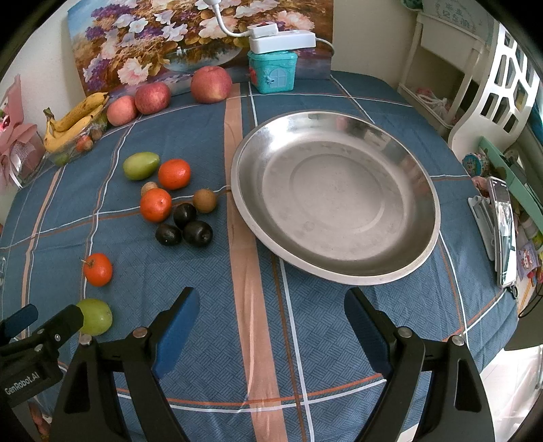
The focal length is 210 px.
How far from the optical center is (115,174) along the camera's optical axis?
247 mm

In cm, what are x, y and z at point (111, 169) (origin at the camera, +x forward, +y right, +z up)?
(25.3, -25.9, 10.4)

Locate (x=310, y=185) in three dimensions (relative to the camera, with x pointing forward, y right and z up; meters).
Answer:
(0.228, 0.045, 0.055)

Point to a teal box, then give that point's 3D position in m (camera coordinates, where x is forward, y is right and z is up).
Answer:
(272, 71), at (0.292, 0.003, 0.291)

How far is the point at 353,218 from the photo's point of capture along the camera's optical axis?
8.21 inches

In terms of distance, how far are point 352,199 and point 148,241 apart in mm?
231

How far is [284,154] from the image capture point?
24.9cm

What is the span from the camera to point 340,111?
305mm

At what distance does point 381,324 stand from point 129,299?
21.6cm

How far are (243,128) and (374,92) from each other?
0.35 metres

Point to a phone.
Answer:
[504, 231]

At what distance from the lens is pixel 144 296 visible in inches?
6.74

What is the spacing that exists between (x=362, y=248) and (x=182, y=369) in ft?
0.67

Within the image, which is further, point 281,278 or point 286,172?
point 286,172

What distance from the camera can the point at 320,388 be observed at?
0.14 m

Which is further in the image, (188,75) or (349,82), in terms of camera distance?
(349,82)

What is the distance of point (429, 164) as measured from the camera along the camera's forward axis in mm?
254

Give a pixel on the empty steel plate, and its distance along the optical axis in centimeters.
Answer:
(421, 238), 17.2 centimeters

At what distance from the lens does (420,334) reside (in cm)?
14.9

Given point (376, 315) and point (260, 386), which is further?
point (260, 386)
